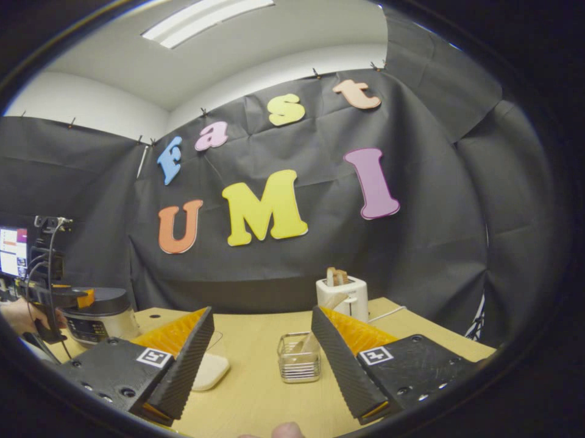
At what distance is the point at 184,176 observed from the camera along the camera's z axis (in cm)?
101.2

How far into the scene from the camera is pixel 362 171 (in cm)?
74.1

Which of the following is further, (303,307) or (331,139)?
(331,139)

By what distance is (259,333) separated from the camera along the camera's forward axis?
1.787 feet

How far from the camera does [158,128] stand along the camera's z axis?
1.94 m

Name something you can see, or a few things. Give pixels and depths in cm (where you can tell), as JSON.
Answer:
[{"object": "wooden table", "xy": [261, 389]}, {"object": "white toaster", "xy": [341, 295]}, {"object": "cooker", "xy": [99, 313]}, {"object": "white dish", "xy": [209, 371], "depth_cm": 25.4}, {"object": "clear chopstick holder", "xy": [298, 358]}]

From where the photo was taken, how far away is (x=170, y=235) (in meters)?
0.92

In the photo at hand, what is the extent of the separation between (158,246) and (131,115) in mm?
2088

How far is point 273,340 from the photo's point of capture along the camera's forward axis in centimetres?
48.3

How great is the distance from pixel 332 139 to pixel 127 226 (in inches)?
51.62

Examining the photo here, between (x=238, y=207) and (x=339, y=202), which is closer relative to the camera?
(x=339, y=202)

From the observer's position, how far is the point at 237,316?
74.8 centimetres

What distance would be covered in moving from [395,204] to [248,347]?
732 millimetres

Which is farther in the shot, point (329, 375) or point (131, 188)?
point (131, 188)

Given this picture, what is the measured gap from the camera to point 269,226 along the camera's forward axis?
2.638 ft

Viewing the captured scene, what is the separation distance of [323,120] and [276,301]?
3.125ft

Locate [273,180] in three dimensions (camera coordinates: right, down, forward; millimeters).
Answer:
(-75, -187, 843)

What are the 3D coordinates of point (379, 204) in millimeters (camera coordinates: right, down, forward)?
(327, -69, 701)
